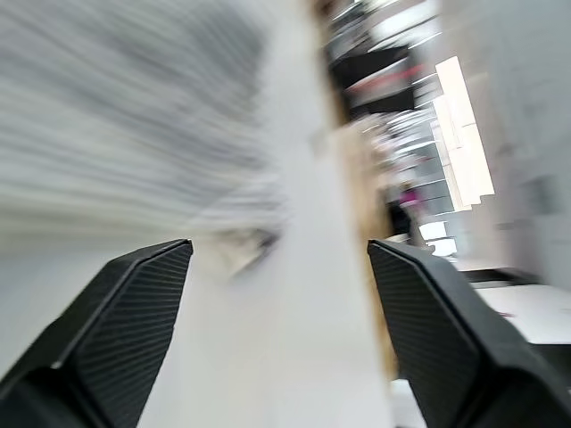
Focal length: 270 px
<question>Find the real distance, not the image one, between the spot at column 166, row 288 and the spot at column 390, row 78. In inches, please. Roughly is fine. Tell me briefly.</question>
<answer>Around 37 in.</answer>
<question>depth from camera for the spot at column 455, row 358
In inches, please. Roughly is fine. Tell me briefly.</question>
<answer>I'd estimate 2 in.</answer>
<question>Tell me if the spot at column 379, row 49 is farther away than the spot at column 130, row 360.</question>
<answer>yes</answer>
<question>Report the depth value at the spot at column 43, row 410. In inches, please. Roughly is fine. Tell me briefly.</question>
<answer>It's roughly 2 in from the lens.</answer>
<question>Can you tell if the spot at column 403, row 361 is closer to the camera than the spot at column 390, row 78?</question>
<answer>yes</answer>
